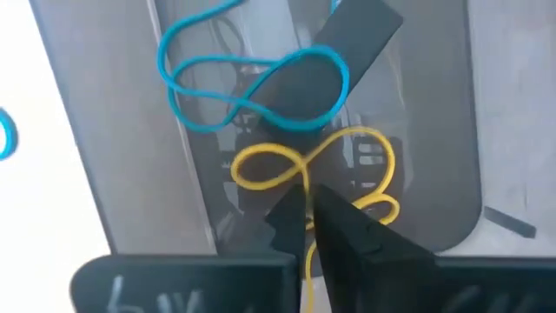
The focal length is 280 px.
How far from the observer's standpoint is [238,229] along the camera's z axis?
0.392 feet

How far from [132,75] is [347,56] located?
83 millimetres

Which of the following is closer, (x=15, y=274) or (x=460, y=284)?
(x=460, y=284)

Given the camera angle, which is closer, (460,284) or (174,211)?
(460,284)

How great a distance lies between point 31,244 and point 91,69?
0.080m

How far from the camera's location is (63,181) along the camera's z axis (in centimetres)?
11.7

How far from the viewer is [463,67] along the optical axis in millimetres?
108

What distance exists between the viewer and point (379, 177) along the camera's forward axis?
11.6 cm

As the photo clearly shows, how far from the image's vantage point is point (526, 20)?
0.105m

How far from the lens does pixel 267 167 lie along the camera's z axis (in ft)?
0.378

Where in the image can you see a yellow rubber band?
[295,165]

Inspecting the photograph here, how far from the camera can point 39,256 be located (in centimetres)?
12.2

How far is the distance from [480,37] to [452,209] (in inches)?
2.71

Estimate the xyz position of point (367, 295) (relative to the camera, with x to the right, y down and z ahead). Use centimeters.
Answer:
(1.9, 2.9, 5.8)

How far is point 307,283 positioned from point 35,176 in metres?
0.123

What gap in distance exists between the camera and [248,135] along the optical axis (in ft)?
0.371

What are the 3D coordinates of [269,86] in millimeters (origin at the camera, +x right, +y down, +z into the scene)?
(-3, -27, 109)

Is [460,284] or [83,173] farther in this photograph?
[83,173]
